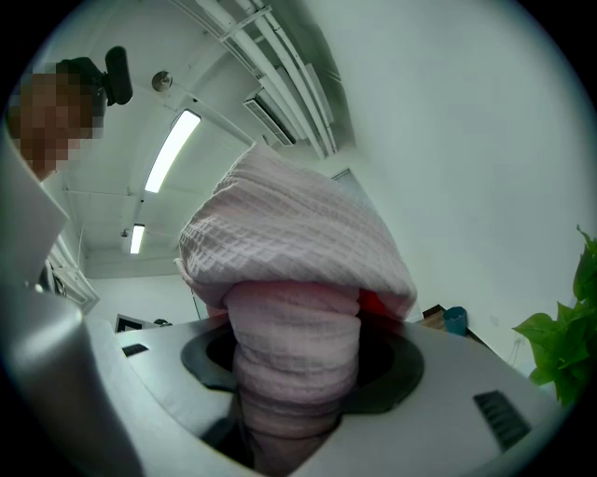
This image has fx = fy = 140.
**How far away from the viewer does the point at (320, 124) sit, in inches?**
57.5 inches

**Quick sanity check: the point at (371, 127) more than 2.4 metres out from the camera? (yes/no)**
no

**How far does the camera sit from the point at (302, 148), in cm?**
231.4 centimetres

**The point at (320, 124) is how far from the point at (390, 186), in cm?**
117.0 centimetres

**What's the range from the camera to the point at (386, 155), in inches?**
45.5 inches

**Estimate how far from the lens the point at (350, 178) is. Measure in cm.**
195.5 centimetres

